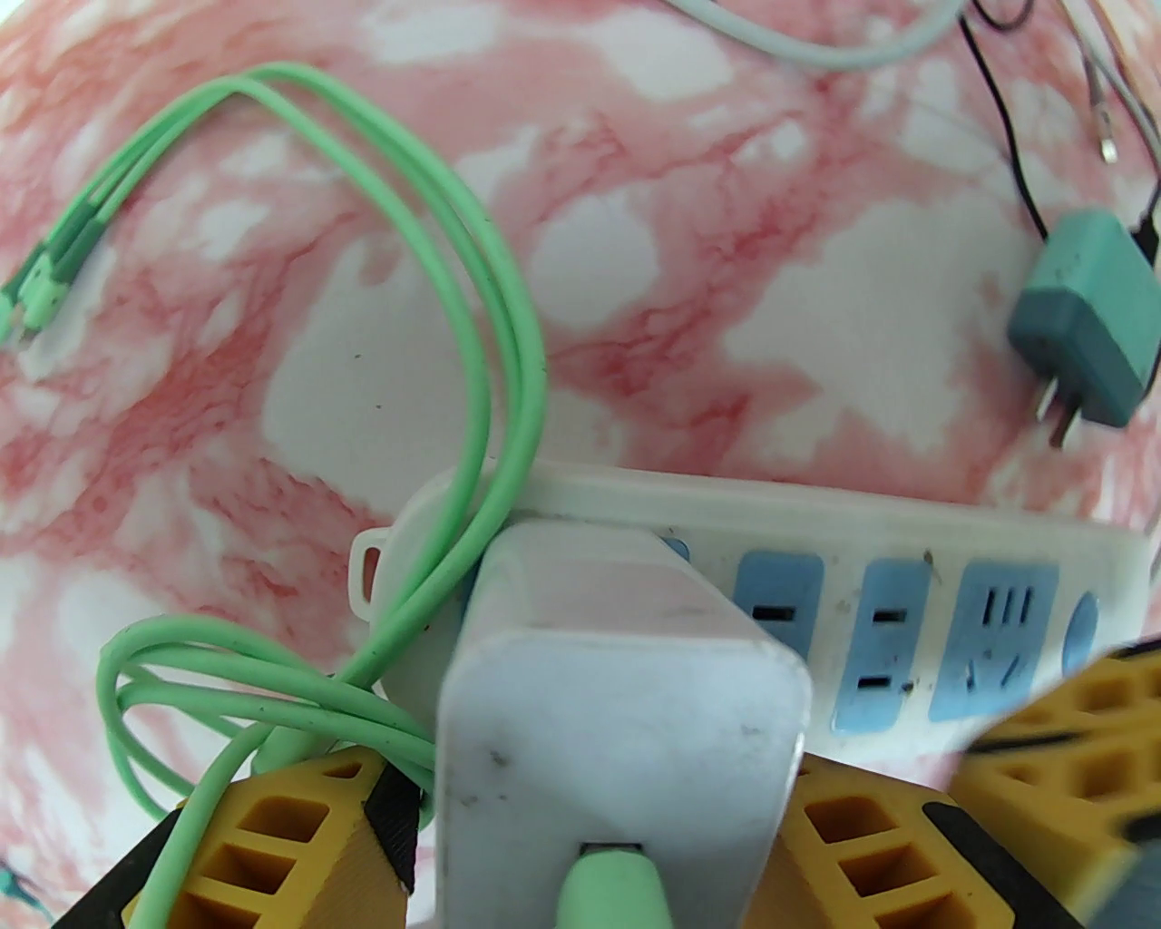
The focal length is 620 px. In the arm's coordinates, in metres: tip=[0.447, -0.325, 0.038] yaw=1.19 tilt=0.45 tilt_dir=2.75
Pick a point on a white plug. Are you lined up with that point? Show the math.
White plug: pixel (614, 704)
Where the gripper would land: (530, 749)
Gap right in the picture ~ 0.008 m
Gap up in the picture ~ 0.027 m
Picture right, in the arm's axes = (cos(yaw), sin(yaw)) = (cos(1.19), sin(1.19)) = (0.372, 0.928)
Picture up, in the arm's axes = (-sin(yaw), cos(yaw)) = (-0.928, 0.372)
Move = gap right * picture right + gap up * picture up = 0.008 * (0.372, 0.928) + 0.027 * (-0.928, 0.372) = (-0.022, 0.017) m
Target = tip + move = (0.447, -0.325) + (-0.022, 0.017) = (0.425, -0.308) m
Distance to move = sqrt((-0.022)**2 + 0.017**2) = 0.028 m
Lined up (within 0.02 m)? 0.028 >= 0.02, so no
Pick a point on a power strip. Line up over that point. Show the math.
Power strip: pixel (929, 617)
Where the gripper would land: (530, 749)
Gap right in the picture ~ 0.072 m
Gap up in the picture ~ 0.018 m
Picture right, in the arm's axes = (cos(yaw), sin(yaw)) = (cos(1.19), sin(1.19)) = (0.372, 0.928)
Picture up, in the arm's axes = (-sin(yaw), cos(yaw)) = (-0.928, 0.372)
Move = gap right * picture right + gap up * picture up = 0.072 * (0.372, 0.928) + 0.018 * (-0.928, 0.372) = (0.010, 0.074) m
Target = tip + move = (0.447, -0.325) + (0.010, 0.074) = (0.457, -0.251) m
Distance to move = sqrt(0.010**2 + 0.074**2) = 0.075 m
Already lined up (within 0.02 m)? 0.075 >= 0.02, so no
